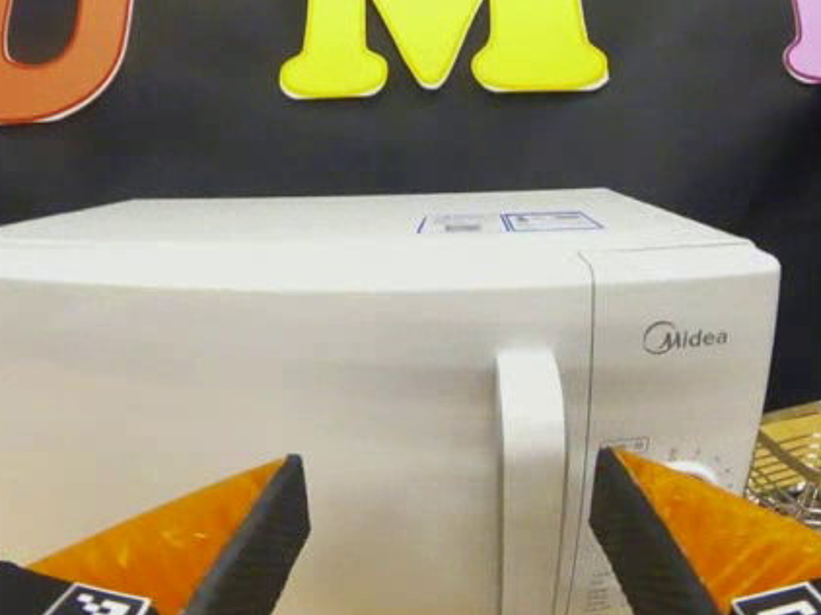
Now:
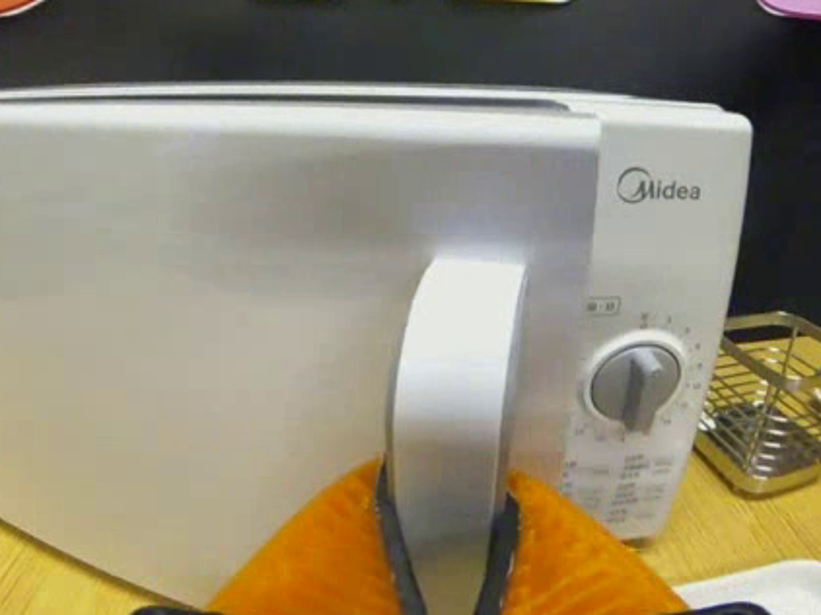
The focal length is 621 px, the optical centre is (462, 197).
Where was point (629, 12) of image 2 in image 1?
[661, 92]
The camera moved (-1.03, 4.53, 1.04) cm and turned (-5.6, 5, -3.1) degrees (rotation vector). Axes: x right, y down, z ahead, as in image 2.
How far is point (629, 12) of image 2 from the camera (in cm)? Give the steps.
Same point in image 1: (661, 92)
Lens distortion: too large to triangulate
Depth by eye ≈ 63.6 cm
